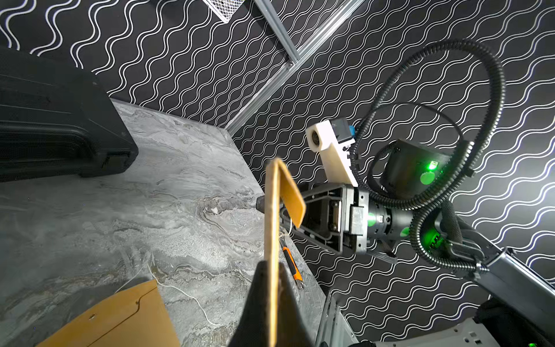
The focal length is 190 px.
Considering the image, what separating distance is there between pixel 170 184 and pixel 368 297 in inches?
26.96

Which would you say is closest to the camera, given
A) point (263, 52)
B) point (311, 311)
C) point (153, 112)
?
point (153, 112)

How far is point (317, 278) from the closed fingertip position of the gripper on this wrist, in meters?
0.725

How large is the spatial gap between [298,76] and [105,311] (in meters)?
0.792

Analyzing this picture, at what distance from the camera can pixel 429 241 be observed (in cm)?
24.7

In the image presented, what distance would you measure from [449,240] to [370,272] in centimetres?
47.4

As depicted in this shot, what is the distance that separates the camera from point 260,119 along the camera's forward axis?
844 mm

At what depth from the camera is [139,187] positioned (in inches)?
14.45

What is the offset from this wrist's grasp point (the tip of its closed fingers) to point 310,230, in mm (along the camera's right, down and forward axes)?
(39, 15, 112)

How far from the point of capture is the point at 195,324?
1.013 ft

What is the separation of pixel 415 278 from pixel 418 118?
45.2 centimetres

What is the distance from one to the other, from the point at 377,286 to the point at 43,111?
855 mm

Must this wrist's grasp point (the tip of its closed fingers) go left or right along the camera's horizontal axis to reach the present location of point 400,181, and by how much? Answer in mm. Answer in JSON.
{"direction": "right", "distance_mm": 154}

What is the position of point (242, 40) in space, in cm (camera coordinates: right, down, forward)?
(-9.1, -34.6, 57.7)

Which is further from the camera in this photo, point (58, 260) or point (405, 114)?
point (405, 114)

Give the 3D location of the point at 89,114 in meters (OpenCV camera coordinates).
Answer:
(-0.283, -0.071, 0.298)

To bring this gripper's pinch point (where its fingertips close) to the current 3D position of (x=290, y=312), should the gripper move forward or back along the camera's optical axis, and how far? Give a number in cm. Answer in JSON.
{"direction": "back", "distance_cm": 3.1}

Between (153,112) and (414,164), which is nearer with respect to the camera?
(414,164)

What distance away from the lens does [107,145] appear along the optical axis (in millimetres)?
295

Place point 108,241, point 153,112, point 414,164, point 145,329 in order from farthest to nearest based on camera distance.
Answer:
point 153,112
point 108,241
point 145,329
point 414,164

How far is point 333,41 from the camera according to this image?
0.719m

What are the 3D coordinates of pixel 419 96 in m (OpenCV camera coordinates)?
(0.448, -0.194, 0.594)

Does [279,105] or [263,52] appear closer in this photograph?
[263,52]

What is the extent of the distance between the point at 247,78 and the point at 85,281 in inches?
25.71

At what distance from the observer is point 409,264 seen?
59.2cm

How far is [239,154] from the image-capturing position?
0.790 m

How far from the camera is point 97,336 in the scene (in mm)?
218
